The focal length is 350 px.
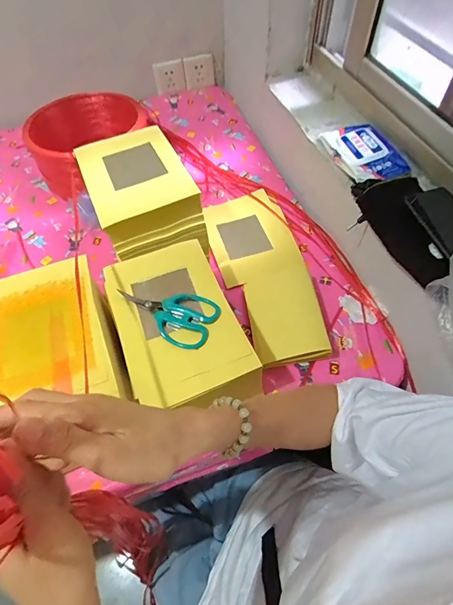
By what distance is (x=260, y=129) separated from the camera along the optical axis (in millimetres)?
887

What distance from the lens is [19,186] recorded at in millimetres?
835

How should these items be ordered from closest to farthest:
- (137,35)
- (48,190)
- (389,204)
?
(389,204), (48,190), (137,35)

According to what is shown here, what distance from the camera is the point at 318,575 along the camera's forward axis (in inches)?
11.22

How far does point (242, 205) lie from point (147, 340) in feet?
1.294

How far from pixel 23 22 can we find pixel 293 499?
4.108 feet

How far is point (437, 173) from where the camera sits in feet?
1.755

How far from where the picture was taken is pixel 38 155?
28.92 inches

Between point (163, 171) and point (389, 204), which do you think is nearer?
point (389, 204)

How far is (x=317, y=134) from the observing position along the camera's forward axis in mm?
665

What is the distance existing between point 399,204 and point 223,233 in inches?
13.88

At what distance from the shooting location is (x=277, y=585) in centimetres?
43.5

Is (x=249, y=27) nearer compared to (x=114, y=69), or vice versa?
(x=249, y=27)

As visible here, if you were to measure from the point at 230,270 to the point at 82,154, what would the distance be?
0.335 meters

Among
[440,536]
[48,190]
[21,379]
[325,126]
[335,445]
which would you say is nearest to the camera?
[440,536]

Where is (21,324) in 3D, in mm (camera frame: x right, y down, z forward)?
(-281, 31, 484)

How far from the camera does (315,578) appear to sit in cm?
28.8

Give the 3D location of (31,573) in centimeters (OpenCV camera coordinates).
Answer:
(-11.3, 15.6, 20.4)

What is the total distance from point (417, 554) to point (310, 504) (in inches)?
12.67

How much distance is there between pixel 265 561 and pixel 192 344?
0.990ft

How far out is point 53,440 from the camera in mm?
209

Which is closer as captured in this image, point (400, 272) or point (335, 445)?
point (335, 445)

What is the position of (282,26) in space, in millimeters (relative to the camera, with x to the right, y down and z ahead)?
(117, -580, 744)
